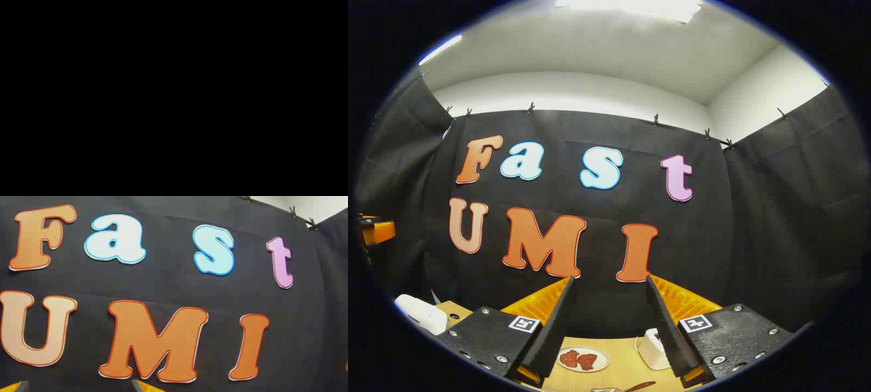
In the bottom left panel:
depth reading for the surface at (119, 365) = 0.649 m
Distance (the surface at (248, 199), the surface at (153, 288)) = 0.823 m
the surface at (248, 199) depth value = 1.036 m
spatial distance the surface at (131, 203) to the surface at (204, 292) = 0.505 m
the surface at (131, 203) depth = 0.828 m
